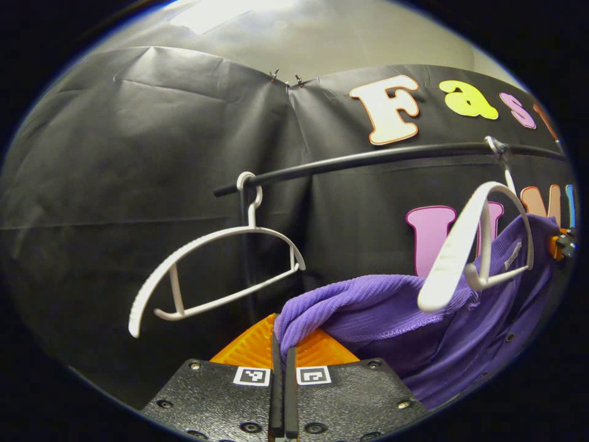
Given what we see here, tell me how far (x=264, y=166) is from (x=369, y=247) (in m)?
0.400

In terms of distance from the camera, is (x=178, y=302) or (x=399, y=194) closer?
(x=178, y=302)

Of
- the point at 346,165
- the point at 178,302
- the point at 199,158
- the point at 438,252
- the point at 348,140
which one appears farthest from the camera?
the point at 348,140

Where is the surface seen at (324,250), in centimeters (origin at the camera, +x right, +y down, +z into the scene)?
(9.5, 10.6, 60.7)

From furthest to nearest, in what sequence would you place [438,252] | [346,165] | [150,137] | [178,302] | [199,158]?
[438,252], [199,158], [150,137], [346,165], [178,302]

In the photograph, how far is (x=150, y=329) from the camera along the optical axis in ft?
0.757

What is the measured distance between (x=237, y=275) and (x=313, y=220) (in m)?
0.328

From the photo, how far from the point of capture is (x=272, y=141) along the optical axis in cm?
56.1

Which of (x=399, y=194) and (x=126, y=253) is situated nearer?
(x=126, y=253)

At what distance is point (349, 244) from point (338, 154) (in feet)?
1.102

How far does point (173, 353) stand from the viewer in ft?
0.806

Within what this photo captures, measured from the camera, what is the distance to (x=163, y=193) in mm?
304

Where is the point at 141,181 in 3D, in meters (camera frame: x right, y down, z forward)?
(-0.277, -0.084, 0.271)

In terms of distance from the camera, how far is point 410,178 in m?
0.496

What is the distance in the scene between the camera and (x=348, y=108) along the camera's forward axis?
0.600 meters

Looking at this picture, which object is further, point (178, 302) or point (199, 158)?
point (199, 158)

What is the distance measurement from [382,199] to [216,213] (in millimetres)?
453

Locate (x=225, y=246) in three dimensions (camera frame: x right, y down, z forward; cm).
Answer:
(-14.2, 5.9, 38.2)

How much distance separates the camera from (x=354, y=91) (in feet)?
1.897

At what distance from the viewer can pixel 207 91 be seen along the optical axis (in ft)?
1.321

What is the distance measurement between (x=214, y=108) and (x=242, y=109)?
0.100 m

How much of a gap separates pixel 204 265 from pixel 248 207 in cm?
16.9

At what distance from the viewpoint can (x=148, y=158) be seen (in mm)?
281
